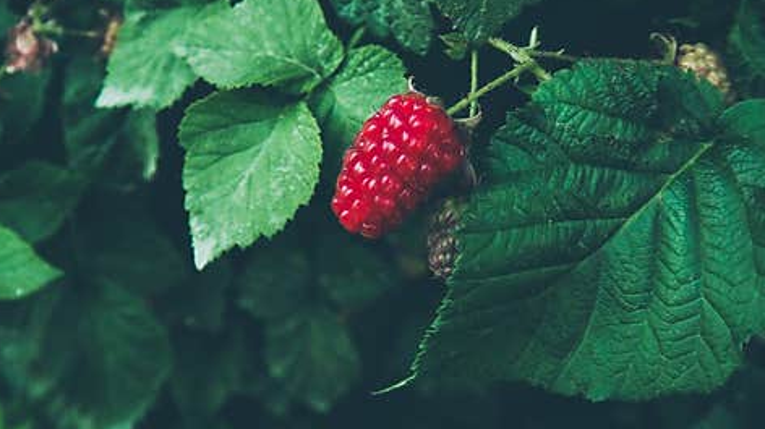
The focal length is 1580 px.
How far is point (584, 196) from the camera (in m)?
0.27
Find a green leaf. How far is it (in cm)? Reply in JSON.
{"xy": [621, 238], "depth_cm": 26.9}
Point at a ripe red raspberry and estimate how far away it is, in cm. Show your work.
Location: (396, 164)
Endpoints: (346, 229), (440, 106)
Apparent size = √((440 - 346)² + (229 - 106)²) = 155 px
Real size ≈ 2.5 cm
Distance from the camera = focal length · real size / apparent size = 1580 · 2.5 / 155 = 25.5 cm
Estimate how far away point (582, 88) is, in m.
0.27
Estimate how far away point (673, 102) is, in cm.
27.0
